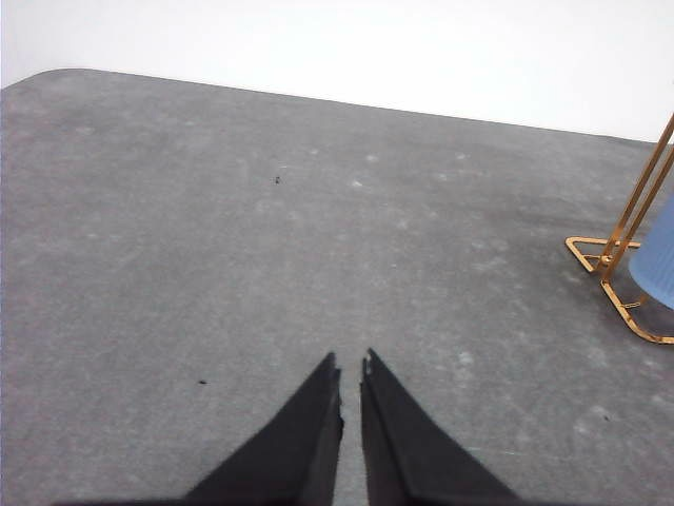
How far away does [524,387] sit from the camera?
0.911ft

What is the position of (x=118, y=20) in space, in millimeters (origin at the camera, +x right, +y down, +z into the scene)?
(-314, -313, 649)

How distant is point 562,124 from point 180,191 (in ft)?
1.858

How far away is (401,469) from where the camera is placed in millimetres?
75

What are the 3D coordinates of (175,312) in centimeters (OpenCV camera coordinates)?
(-10.6, 3.6, 29.1)

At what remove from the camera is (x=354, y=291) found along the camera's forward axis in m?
0.331

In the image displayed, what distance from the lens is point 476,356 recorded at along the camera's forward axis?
29.3 centimetres

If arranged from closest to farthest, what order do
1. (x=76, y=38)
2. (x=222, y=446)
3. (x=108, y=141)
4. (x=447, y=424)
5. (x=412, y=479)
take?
(x=412, y=479) < (x=222, y=446) < (x=447, y=424) < (x=108, y=141) < (x=76, y=38)

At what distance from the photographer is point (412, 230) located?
413mm

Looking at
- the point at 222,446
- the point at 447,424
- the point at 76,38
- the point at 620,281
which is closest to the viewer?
the point at 222,446

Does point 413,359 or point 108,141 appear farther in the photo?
point 108,141

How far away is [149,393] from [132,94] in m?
0.496

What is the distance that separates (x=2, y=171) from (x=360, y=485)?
39.7cm

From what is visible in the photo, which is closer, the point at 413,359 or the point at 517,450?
the point at 517,450

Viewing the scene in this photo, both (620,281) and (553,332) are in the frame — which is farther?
(620,281)

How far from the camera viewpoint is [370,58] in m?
0.669

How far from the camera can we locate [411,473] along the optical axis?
7.4 centimetres

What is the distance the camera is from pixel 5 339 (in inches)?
10.09

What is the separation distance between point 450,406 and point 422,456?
191mm

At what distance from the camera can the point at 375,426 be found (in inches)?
3.60

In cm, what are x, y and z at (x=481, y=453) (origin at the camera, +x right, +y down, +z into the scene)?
(6.4, 9.9, 23.7)

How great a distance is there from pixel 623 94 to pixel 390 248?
1.697ft

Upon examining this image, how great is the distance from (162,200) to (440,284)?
23.8 cm
